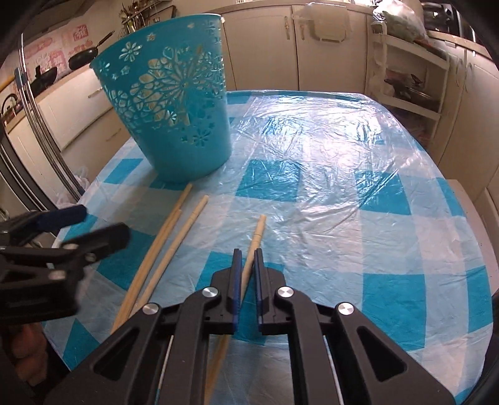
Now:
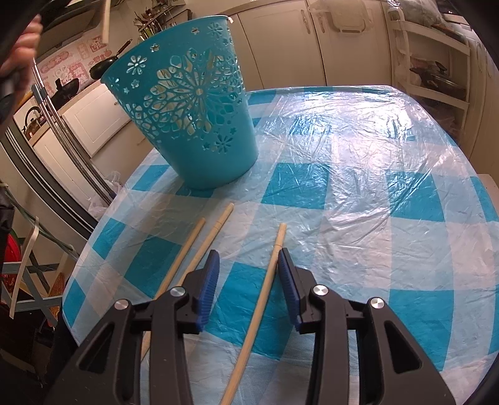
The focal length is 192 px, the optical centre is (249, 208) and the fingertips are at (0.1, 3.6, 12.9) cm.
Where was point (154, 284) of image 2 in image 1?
[129, 276]
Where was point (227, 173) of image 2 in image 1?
[203, 167]
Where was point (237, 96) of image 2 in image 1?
[219, 93]
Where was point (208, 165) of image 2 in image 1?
[184, 158]
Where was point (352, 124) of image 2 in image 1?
[324, 127]
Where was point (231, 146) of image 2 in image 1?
[208, 141]
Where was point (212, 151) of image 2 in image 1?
[190, 144]
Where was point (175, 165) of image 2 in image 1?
[151, 157]
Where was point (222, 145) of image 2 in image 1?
[200, 138]
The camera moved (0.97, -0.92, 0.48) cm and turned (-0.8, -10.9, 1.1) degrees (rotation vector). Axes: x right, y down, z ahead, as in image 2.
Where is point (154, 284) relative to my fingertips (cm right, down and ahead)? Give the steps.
Match in image 1: (129, 276)
Lens distortion: too large to triangulate
Depth by eye ~ 14.3 cm
Right of the camera ~ -8.3 cm
Down from the camera ~ 6.6 cm
From the fingertips = (right, down, depth) - fingertips = (-8.3, 6.6, 14.3) - (0.1, 3.6, 12.9) = (-8.4, 3.0, 1.4) cm
Between the fingers? no
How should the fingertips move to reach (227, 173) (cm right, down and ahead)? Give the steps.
Match in image 1: (203, 167)
Lens distortion: too large to triangulate
Depth by eye ~ 19.0 cm
Right of the camera = (x - centre x) * depth / focal length = (227 - 249) * 19.0 / 192 = -2.2 cm
Down from the camera = (y - centre y) * depth / focal length = (173 - 208) * 19.0 / 192 = -3.5 cm
From the fingertips = (right, down, depth) - fingertips = (-2.2, -3.5, 19.0) - (0.1, 3.6, 12.9) = (-2.3, -7.1, 6.1) cm
Between the fingers? no
